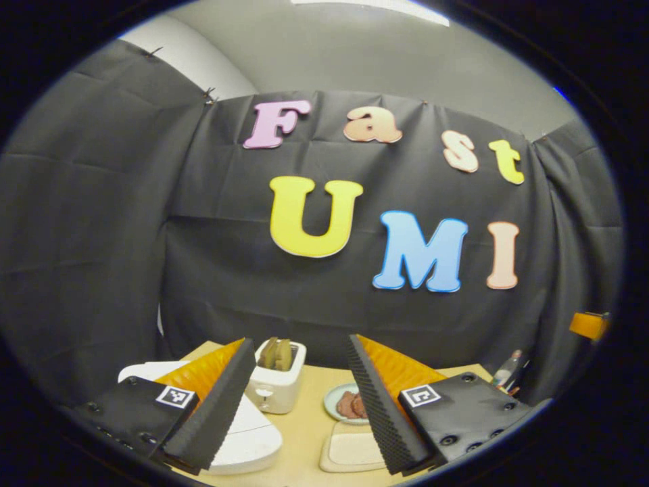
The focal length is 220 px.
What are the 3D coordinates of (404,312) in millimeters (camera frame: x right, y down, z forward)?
(313, 297, 750)

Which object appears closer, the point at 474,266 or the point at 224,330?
the point at 474,266

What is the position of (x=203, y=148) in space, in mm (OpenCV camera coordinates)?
(-588, -551, 859)

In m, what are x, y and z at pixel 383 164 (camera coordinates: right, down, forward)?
(0.243, -0.358, 0.788)

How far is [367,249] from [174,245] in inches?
33.09

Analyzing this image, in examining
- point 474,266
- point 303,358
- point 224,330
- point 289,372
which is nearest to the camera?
point 289,372

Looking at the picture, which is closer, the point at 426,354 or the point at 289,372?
the point at 289,372

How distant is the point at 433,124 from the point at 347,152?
46.5cm

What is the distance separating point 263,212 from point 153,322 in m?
0.794

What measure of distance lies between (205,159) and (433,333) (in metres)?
1.341

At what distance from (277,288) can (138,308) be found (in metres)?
0.655

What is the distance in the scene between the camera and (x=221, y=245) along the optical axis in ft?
2.657

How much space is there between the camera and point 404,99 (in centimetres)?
78.5

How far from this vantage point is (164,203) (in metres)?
0.779

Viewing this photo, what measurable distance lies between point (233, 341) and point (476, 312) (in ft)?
3.466

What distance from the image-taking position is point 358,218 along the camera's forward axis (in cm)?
78.4

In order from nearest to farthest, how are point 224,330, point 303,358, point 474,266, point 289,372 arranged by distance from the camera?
point 289,372, point 303,358, point 474,266, point 224,330

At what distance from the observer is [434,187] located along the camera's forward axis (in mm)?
750

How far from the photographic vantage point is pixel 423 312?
0.736 metres

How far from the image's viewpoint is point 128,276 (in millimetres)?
604

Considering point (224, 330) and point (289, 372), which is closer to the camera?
point (289, 372)

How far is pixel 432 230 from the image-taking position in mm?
750

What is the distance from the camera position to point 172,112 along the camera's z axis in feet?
2.194
